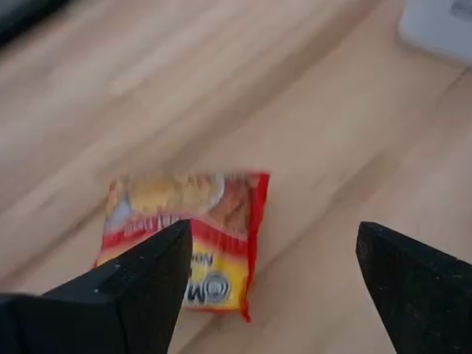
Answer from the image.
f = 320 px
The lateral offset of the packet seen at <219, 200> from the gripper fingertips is 3.5 cm left.
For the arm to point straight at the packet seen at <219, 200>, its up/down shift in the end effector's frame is 4.9 cm down.
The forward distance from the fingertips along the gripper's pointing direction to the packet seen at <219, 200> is 14.2 cm.
